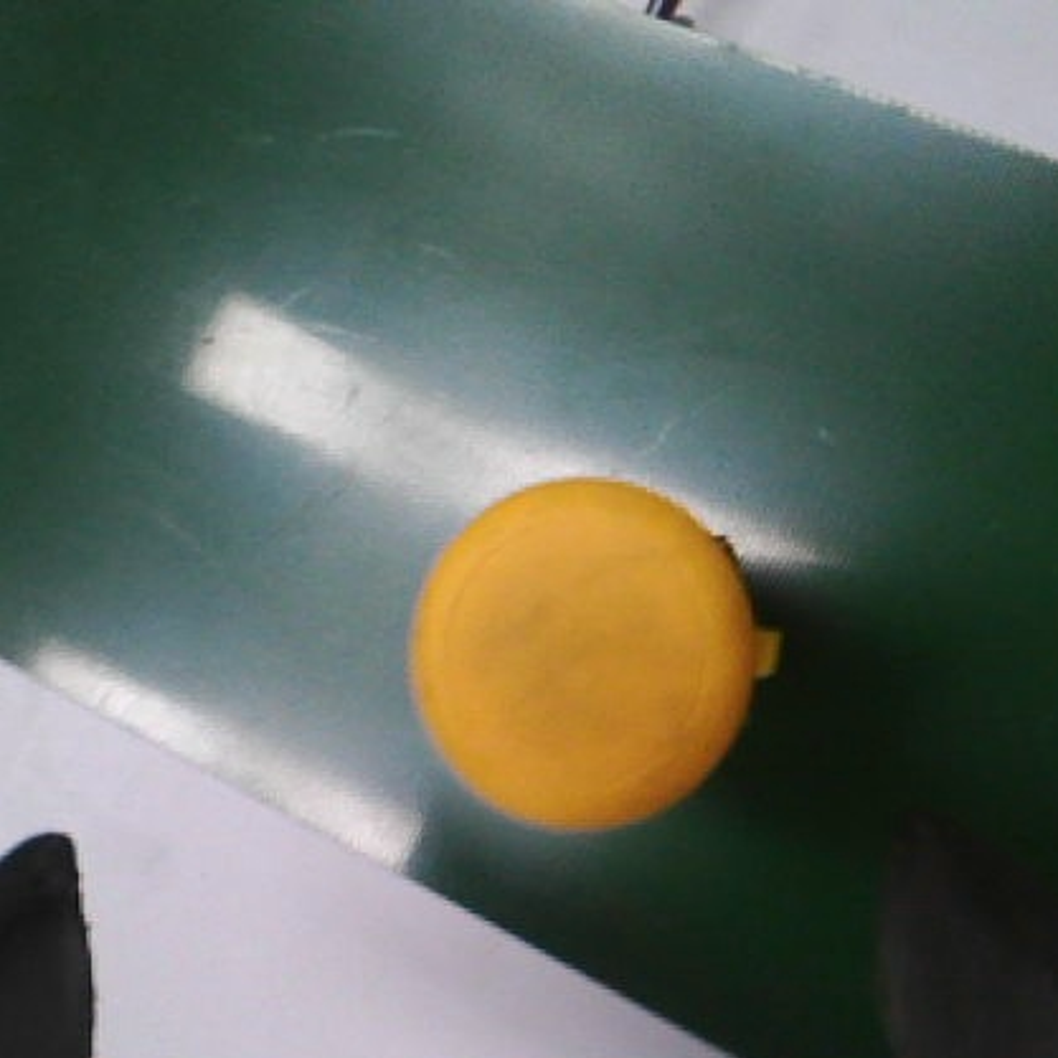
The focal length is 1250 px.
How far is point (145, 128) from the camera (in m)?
0.232
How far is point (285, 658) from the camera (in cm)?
22.1
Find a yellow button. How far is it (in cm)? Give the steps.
Position in the image: (589, 645)
Endpoints: (461, 776), (707, 530)
Size in pixels = √((707 - 461)² + (776 - 530)²) = 348 px
Physical size ≈ 3.5 cm
Distance = focal length · physical size / size in pixels = 1250 · 3.5 / 348 = 12.6 cm
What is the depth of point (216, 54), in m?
0.230
